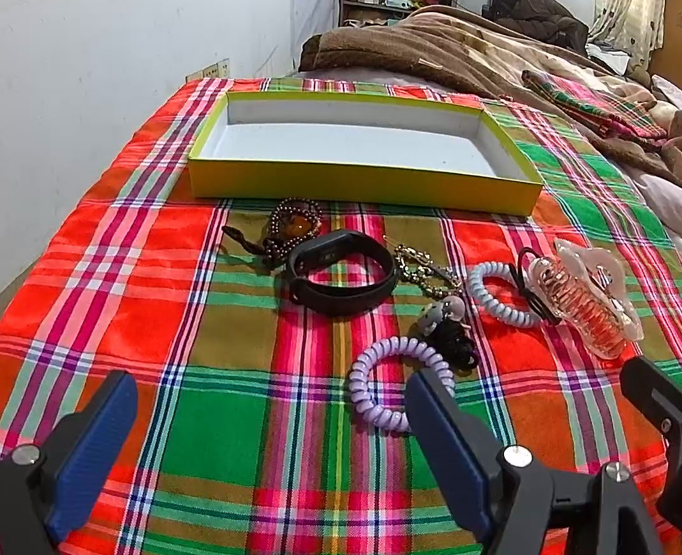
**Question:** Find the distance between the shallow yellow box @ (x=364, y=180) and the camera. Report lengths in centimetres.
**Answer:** Depth: 27.5 cm.

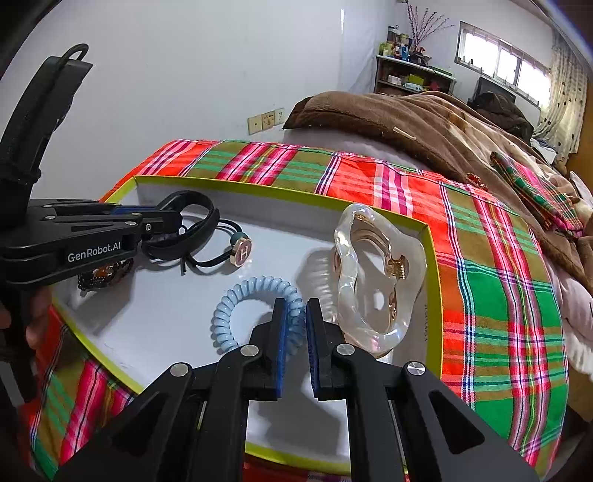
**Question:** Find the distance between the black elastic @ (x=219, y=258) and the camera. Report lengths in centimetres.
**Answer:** Depth: 15.2 cm.

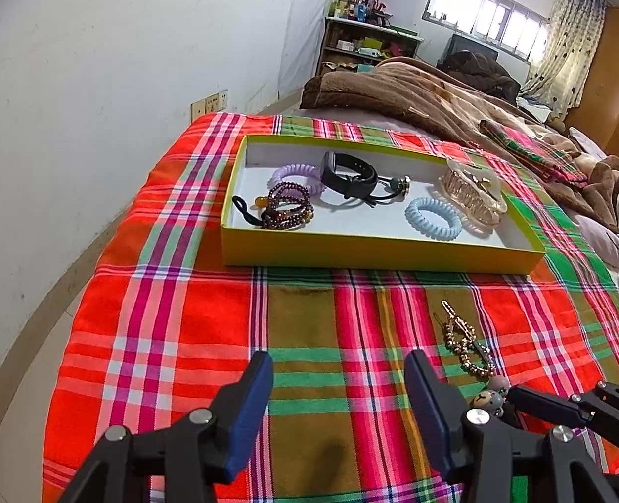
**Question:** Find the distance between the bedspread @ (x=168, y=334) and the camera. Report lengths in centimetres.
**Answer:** Depth: 15.9 cm.

